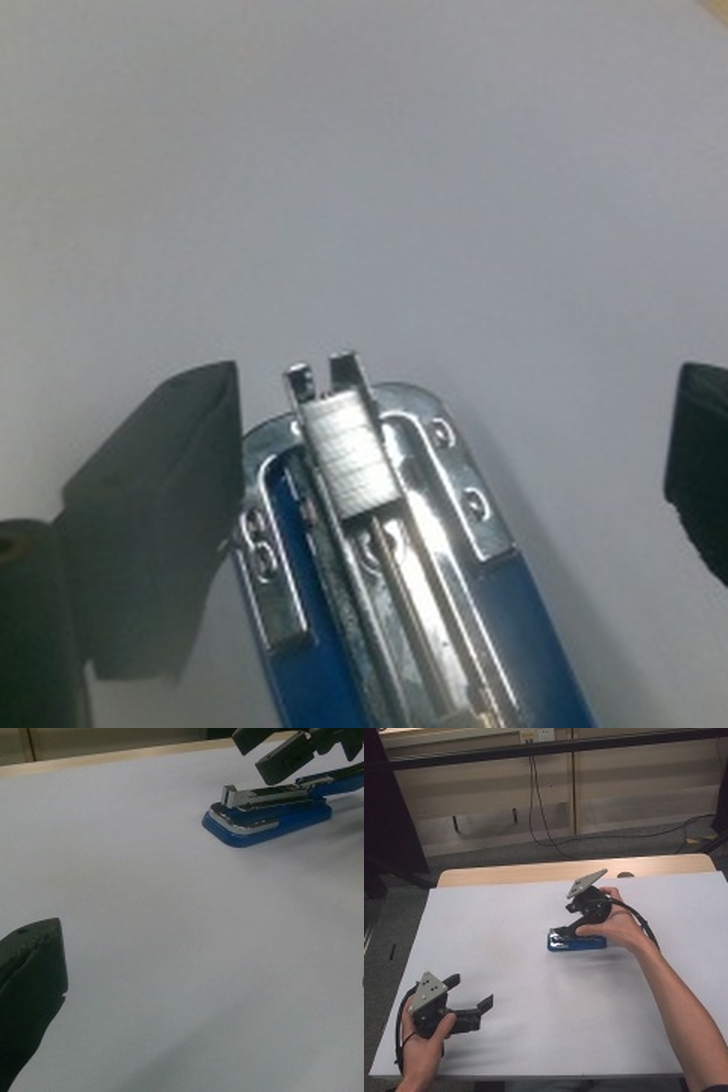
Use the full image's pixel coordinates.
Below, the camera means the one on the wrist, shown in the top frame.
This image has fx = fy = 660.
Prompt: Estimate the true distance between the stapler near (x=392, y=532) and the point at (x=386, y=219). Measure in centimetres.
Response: Just about 11 cm.

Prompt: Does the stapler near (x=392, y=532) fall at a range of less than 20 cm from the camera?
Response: Yep.

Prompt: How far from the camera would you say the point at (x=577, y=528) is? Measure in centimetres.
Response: Somewhere near 15 cm.

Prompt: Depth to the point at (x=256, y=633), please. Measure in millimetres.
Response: The camera is 128 mm from the point at (x=256, y=633).

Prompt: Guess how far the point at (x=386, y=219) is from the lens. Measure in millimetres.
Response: Its depth is about 198 mm.

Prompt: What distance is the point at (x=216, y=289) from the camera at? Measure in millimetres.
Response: Depth: 187 mm.

